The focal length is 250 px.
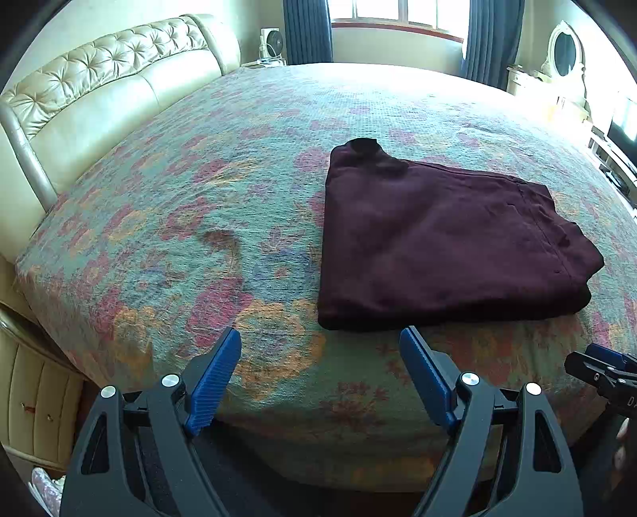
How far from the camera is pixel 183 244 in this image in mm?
240

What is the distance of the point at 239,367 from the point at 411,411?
12.5 centimetres

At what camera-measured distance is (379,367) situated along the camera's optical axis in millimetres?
154

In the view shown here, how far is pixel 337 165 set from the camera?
0.240 metres

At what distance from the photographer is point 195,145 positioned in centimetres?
41.6

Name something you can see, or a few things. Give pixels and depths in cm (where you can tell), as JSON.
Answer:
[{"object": "tufted cream headboard", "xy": [104, 92]}, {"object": "oval mirror", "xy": [565, 49]}, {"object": "small fan", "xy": [273, 41]}, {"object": "flowered bedspread", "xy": [198, 222], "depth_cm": 26.0}, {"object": "cream bedside cabinet", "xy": [36, 397]}]

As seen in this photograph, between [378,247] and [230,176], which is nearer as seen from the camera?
[378,247]

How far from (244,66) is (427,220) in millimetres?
1980

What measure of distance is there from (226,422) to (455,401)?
0.520 feet

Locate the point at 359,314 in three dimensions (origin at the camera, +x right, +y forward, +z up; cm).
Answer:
(2.5, 15.1, -3.2)

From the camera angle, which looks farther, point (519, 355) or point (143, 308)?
point (143, 308)

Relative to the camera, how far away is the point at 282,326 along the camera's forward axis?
177 millimetres

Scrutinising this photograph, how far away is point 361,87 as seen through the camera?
60.8 centimetres

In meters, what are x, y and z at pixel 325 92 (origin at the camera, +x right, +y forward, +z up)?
(0.015, 0.570, 0.494)

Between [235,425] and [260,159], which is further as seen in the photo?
[260,159]

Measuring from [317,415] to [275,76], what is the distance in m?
1.235

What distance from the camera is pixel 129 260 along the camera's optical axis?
0.771 feet

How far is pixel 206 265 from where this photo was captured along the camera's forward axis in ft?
0.717
